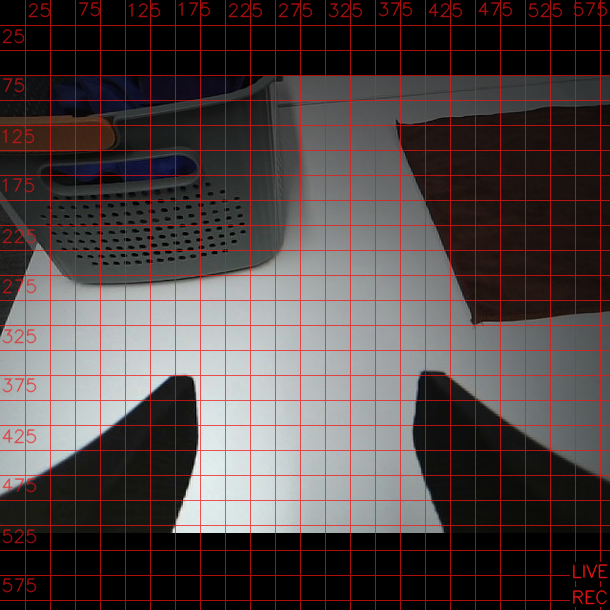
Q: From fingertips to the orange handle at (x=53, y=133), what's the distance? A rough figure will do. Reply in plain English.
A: Measured at the fingertips, my distance to the orange handle at (x=53, y=133) is 31 centimetres.
